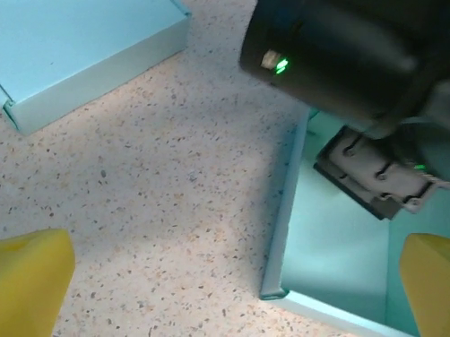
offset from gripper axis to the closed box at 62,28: left 0.123 metres, up 0.021 metres
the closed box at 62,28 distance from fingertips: 0.216 metres
